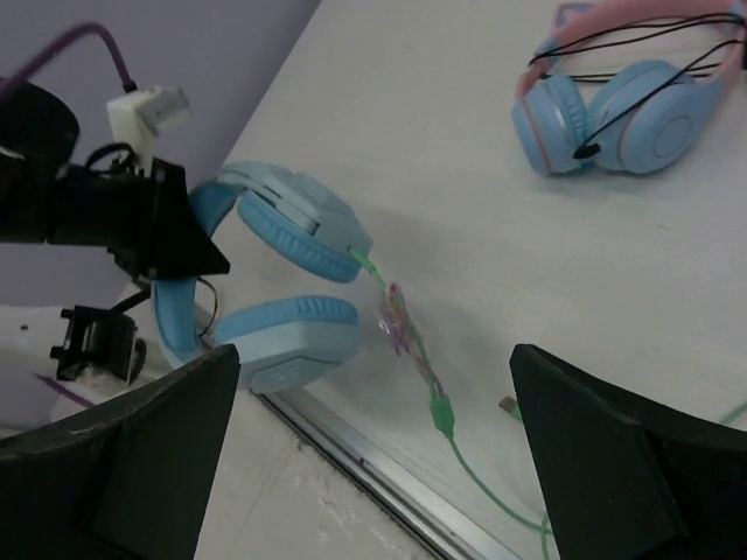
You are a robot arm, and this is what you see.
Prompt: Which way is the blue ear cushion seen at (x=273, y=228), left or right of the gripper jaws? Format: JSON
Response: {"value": "left"}

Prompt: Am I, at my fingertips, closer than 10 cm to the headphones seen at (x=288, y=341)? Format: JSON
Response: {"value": false}

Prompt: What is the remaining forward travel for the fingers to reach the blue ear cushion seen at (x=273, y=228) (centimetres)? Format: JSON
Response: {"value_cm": 16.3}

